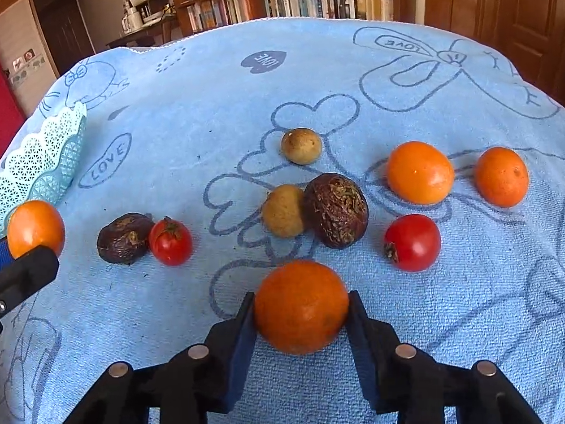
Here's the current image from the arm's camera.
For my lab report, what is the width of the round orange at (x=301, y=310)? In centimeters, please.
Roughly 3.7 cm.
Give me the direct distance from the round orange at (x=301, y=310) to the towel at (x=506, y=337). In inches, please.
It's about 4.1 in.
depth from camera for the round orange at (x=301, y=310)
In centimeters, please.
It's 9.8 cm away.
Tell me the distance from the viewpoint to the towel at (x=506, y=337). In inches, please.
About 4.0 in.
